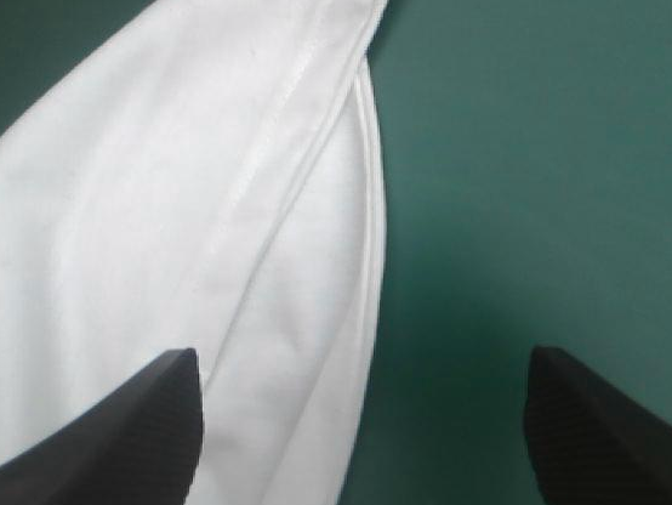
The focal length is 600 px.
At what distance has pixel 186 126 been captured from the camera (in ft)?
0.644

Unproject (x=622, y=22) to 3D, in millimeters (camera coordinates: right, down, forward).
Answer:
(88, -71, 181)

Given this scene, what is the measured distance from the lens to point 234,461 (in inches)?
7.44

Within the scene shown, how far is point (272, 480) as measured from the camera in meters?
0.188

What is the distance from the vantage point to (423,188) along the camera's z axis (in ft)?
0.611

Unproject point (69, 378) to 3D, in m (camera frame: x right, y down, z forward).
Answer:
(-0.085, 0.040, 0.197)

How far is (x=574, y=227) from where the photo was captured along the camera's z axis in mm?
180

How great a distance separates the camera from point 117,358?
19.6cm

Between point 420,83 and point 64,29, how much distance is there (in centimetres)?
12.2

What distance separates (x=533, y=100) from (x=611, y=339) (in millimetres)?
76

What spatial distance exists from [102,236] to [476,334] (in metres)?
0.124

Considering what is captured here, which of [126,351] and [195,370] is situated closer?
[195,370]

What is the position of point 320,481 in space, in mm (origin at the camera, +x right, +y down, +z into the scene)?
(-5, 70, 186)

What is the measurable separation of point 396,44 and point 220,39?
0.188ft

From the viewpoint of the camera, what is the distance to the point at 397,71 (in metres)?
0.189

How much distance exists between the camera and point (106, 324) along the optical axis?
0.198m

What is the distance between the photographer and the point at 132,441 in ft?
0.301

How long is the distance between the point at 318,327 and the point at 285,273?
0.064ft

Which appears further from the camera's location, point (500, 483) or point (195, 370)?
point (500, 483)

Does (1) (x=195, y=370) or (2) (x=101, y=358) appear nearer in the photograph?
(1) (x=195, y=370)

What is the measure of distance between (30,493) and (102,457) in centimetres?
1.0
